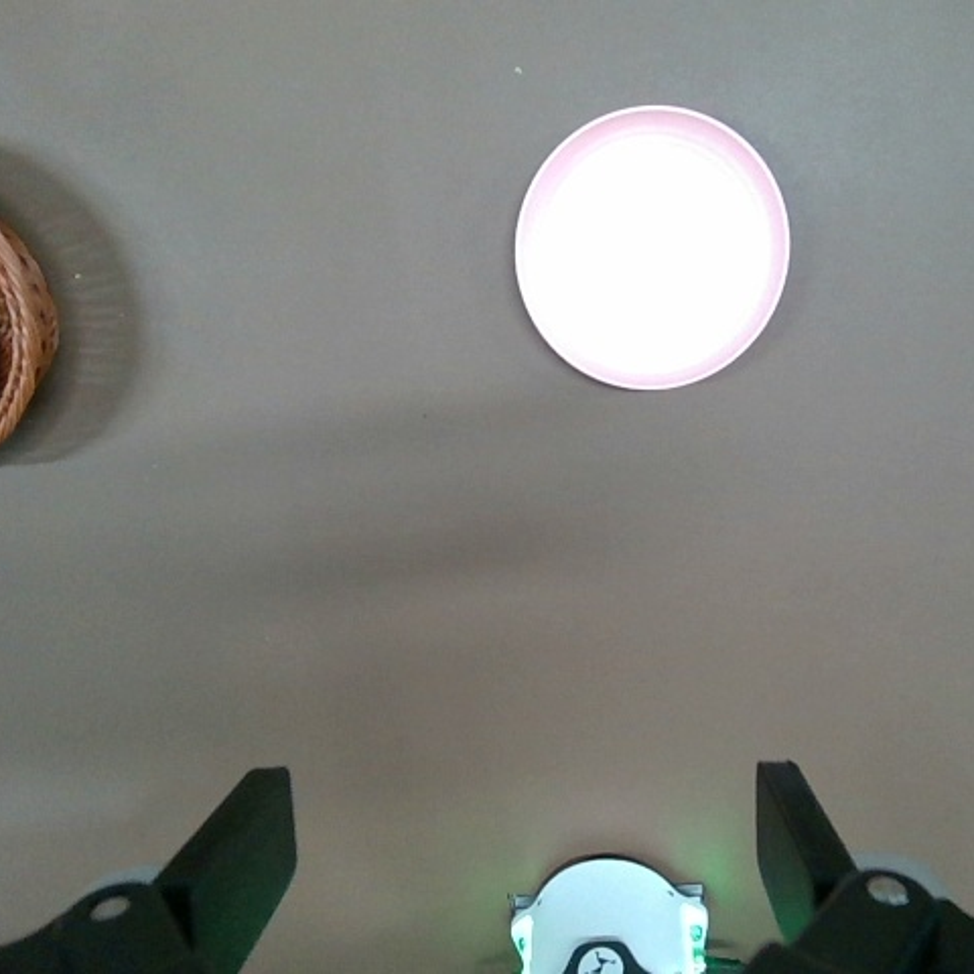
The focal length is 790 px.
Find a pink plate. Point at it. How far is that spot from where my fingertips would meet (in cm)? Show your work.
Where the fingertips would meet: pixel (525, 776), depth ≈ 16.4 cm
Pink plate: pixel (650, 248), depth ≈ 58.0 cm
Ahead = object depth − fingertip depth = 58.0 − 16.4 = 41.6 cm
Right of the fingertips ≈ 6.5 cm
Down from the fingertips ≈ -23.8 cm
Distance = √(ahead² + right² + down²) = √(41.6² + 6.5² + (-23.8)²) = 48.4 cm
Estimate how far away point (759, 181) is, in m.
0.556
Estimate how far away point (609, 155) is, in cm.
56.0
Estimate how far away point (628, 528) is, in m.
0.648
